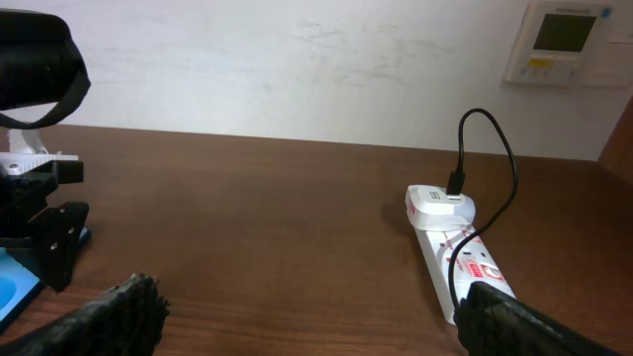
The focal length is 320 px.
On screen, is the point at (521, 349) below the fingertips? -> Yes.
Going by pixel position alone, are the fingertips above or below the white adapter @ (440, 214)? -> The fingertips appear below the white adapter @ (440, 214) in the photo.
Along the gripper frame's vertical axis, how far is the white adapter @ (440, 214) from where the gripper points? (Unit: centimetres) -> Move the gripper 11.0 centimetres down.
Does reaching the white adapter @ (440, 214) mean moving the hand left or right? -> Looks like right.
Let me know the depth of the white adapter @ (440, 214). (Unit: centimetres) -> Somewhere near 34.7 centimetres.
